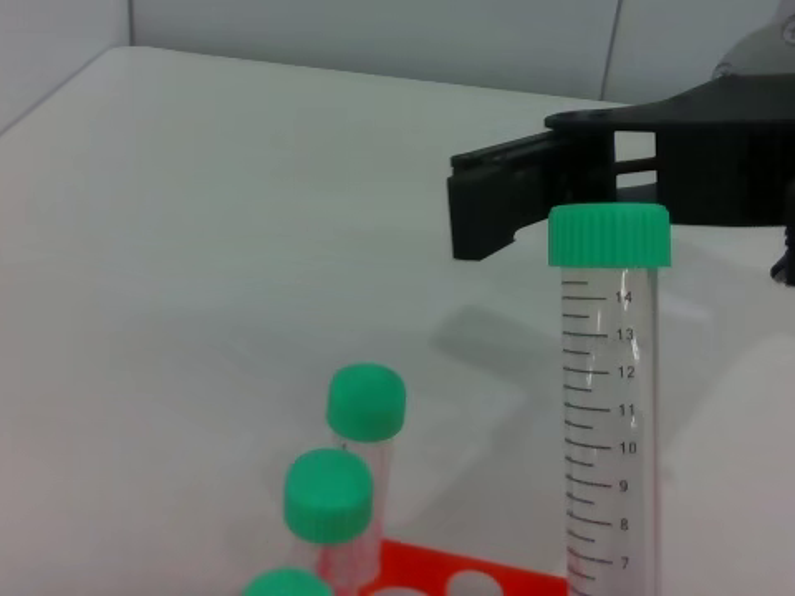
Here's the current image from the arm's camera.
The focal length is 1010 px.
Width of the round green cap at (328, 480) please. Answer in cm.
2.0
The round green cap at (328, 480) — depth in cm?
23.4
